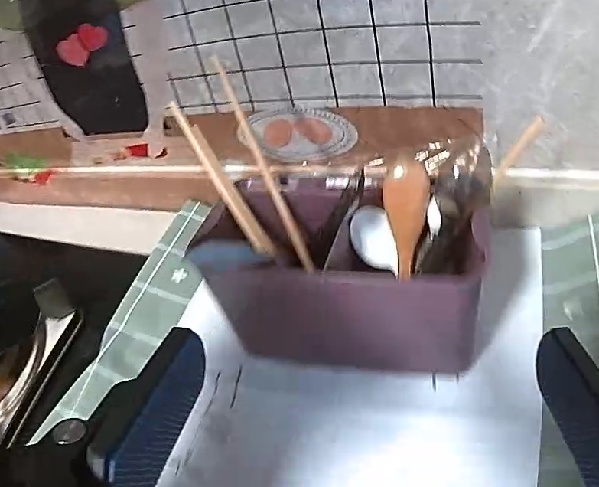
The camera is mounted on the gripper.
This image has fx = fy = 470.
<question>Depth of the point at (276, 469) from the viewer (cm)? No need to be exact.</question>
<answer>29cm.</answer>
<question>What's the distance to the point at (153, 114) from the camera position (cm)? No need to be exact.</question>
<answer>46cm.</answer>
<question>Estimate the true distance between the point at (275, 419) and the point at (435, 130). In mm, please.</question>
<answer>255mm.</answer>
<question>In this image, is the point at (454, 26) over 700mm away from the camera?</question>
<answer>No.</answer>
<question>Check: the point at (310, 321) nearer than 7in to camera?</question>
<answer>No.</answer>
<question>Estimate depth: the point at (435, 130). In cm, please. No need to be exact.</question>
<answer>36cm.</answer>
